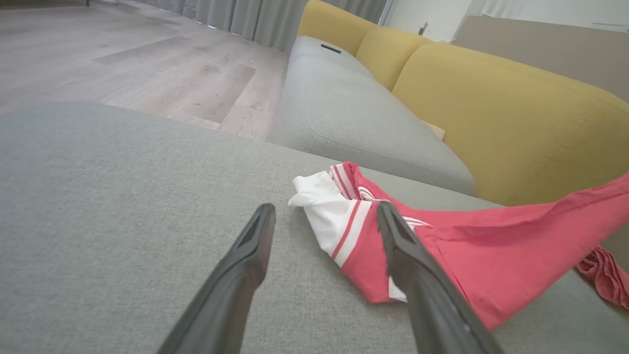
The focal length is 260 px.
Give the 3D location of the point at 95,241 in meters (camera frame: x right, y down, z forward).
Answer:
(-0.157, 0.047, 0.184)

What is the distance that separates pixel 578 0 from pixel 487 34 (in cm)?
41.8

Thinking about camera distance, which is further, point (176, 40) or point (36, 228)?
point (176, 40)

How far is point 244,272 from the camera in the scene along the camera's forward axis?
0.074m

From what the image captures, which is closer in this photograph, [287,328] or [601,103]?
[287,328]

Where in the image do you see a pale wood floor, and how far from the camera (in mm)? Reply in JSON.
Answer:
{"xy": [117, 55], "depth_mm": 1479}

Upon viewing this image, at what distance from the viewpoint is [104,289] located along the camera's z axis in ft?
0.526

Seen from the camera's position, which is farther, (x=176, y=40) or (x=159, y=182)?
(x=176, y=40)

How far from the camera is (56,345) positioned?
0.425 ft

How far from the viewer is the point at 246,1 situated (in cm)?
311.4

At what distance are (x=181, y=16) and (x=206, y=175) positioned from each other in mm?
3720

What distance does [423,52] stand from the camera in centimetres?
138.8

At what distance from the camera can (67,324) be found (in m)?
0.139

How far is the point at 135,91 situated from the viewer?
1190mm

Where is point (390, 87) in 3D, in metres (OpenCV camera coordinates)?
(0.481, -0.566, 1.647)

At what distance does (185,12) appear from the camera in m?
3.131

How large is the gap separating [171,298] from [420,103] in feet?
4.306

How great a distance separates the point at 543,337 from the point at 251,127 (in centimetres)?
124.2
